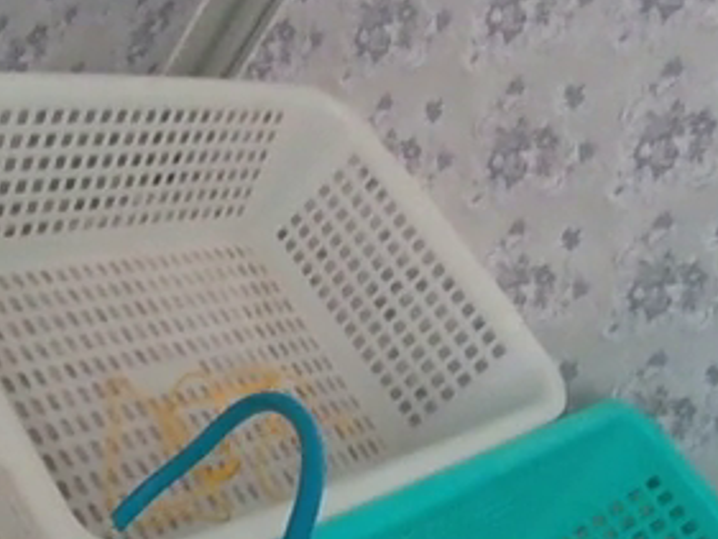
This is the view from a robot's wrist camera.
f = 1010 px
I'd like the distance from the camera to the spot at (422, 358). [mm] 627 millimeters.
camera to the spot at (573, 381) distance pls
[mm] 658 millimeters.
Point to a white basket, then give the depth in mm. (435, 310), 626 millimeters
